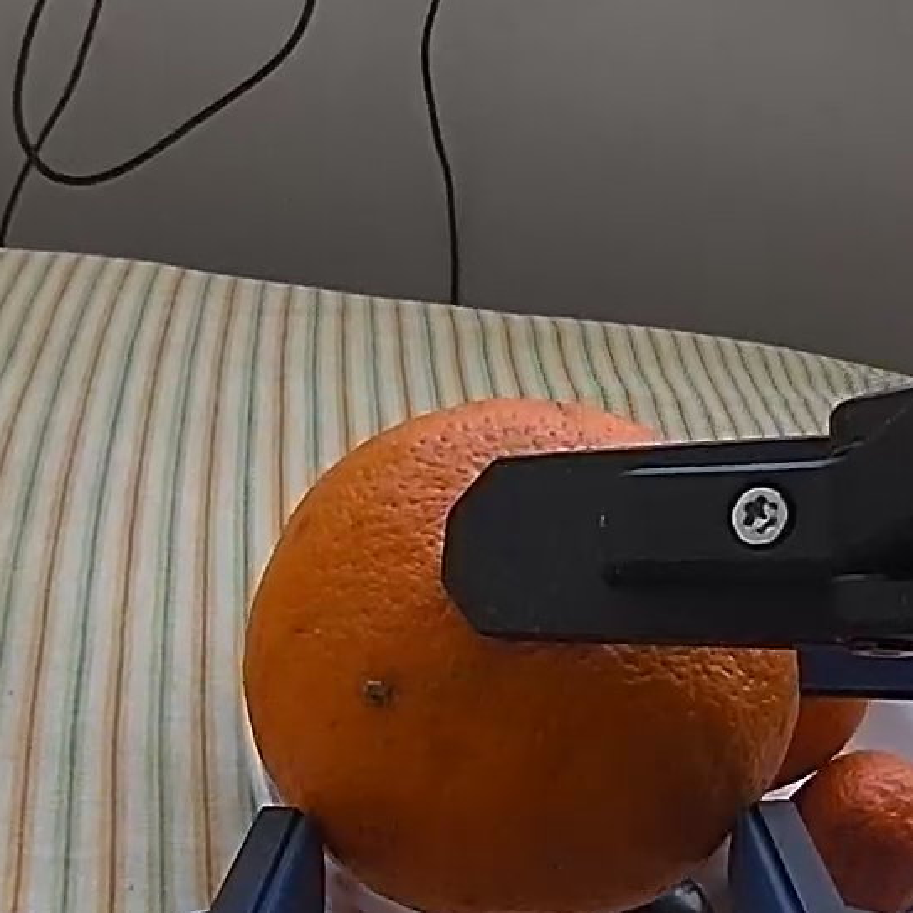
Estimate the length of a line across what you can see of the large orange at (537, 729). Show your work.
True span ≈ 6.6 cm
Opposite edges: (359, 445), (645, 900)
Span in pixels = √((645 - 359)² + (900 - 445)²) = 537 px
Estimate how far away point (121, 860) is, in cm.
17.8
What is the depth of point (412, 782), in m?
0.112
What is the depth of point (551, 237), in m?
0.498
